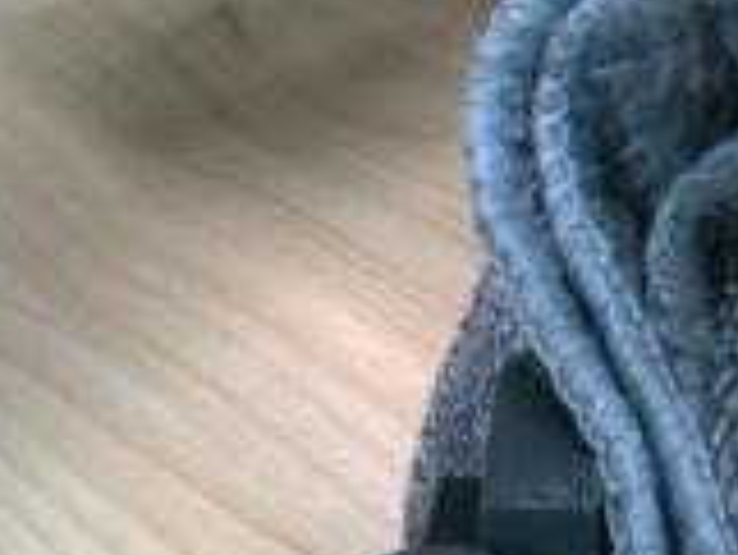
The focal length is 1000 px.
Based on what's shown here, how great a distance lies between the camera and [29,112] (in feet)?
0.954

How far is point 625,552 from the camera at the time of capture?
66mm

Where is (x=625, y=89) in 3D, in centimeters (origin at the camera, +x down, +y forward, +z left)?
(-1.5, 7.7, -2.0)

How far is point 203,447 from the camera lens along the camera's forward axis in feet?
0.685

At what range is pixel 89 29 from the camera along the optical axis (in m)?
0.308

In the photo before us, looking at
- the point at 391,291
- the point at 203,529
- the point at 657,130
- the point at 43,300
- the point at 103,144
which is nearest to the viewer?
the point at 657,130

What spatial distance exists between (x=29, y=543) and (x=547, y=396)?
0.153 m

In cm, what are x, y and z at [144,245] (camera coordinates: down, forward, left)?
(-0.7, 24.9, 5.0)

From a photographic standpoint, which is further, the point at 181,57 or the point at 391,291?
the point at 181,57

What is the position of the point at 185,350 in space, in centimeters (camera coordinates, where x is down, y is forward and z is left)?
(1.6, 22.6, 3.8)

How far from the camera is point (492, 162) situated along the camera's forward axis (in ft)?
0.264

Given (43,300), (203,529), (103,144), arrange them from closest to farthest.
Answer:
(203,529) → (43,300) → (103,144)

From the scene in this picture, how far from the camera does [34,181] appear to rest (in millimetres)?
273

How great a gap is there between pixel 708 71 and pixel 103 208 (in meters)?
0.205

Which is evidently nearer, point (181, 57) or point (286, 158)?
point (286, 158)

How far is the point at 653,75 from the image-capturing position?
7.6 centimetres

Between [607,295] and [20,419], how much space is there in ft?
0.587

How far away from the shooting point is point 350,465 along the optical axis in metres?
0.197

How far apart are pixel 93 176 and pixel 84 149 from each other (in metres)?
0.011

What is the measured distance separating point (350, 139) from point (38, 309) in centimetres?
8.1

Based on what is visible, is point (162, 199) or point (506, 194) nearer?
point (506, 194)

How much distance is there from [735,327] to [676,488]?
0.051ft

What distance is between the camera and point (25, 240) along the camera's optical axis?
0.260 metres
